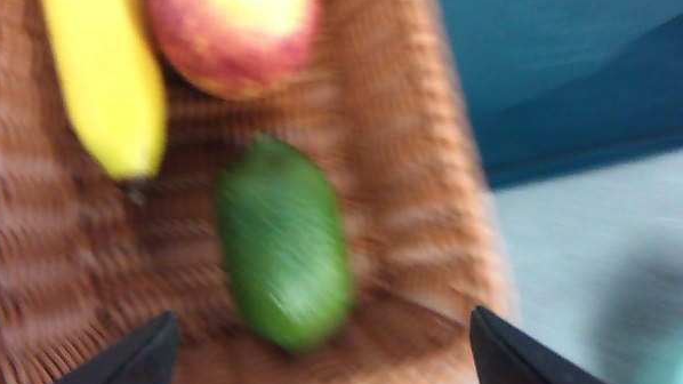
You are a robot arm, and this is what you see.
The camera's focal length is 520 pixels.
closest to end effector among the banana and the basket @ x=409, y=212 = the basket
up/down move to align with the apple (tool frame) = up: 7.1cm
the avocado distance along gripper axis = 7.5cm
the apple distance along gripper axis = 10.6cm
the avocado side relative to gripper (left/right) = left
